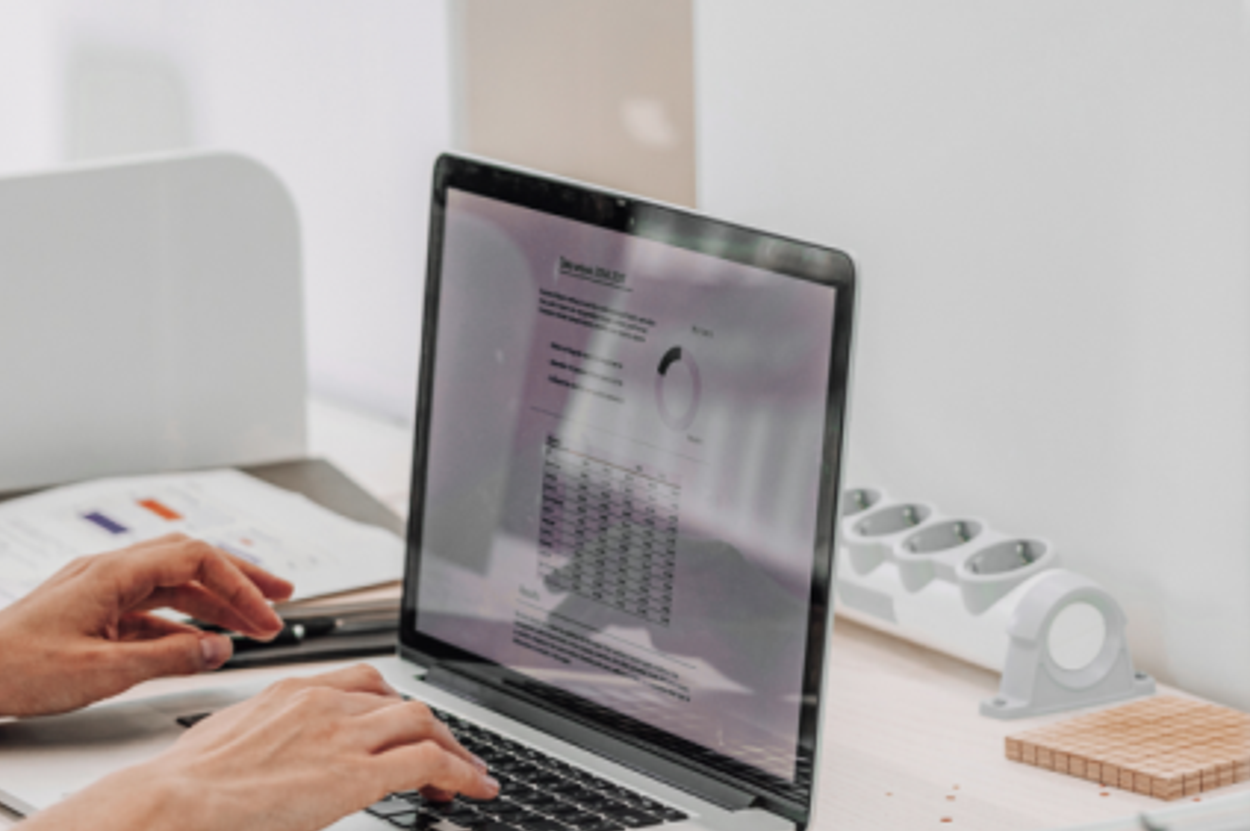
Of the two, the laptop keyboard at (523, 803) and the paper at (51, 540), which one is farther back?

My answer is the paper.

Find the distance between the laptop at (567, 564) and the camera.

That's 1.77 m.

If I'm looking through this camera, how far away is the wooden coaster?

Close to 1.77 m.

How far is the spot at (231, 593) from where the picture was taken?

Roughly 1.86 m from the viewpoint.

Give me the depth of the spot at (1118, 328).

Estimated at 1.91 m.

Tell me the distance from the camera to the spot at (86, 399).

Approximately 2.24 m.

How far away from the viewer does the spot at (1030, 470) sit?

It's 1.98 m away.

